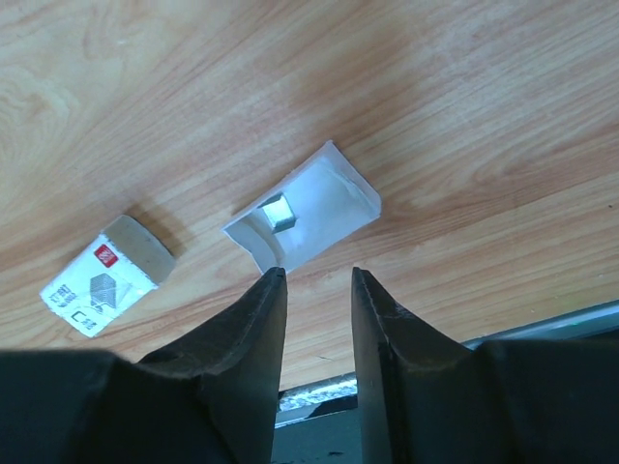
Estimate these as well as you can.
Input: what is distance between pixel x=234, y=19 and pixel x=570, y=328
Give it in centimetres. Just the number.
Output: 17.9
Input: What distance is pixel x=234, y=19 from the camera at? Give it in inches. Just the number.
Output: 5.2
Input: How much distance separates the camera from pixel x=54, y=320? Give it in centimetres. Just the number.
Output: 21.5
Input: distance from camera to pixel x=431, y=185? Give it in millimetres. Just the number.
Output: 152
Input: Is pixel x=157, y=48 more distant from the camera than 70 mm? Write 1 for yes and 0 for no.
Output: 1
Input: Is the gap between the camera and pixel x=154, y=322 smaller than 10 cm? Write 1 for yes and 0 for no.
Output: 0
